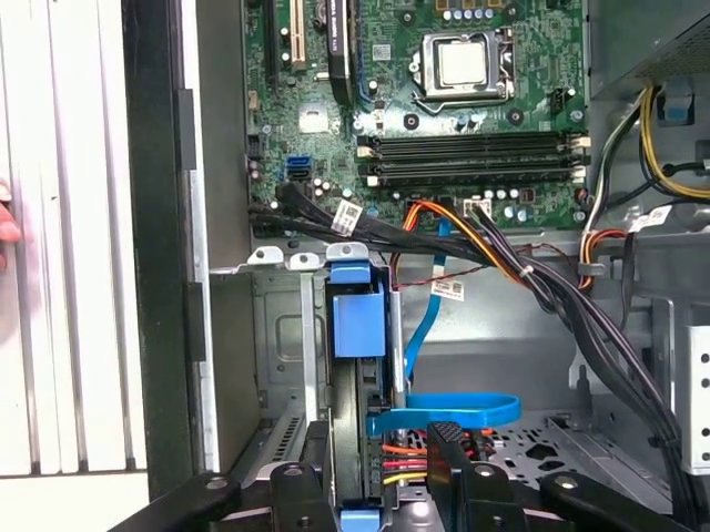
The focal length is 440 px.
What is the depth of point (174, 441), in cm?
17.1
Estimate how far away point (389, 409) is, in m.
0.190
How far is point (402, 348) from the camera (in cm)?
19.6
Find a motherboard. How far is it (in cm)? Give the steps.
Pixel: (385, 104)
Endpoints: (247, 115), (585, 115)
Apparent size = 585 - 247 = 338 px
True size ≈ 24.4 cm
Depth = focal length × true size / apparent size = 440 × 24.4 / 338 = 31.8 cm
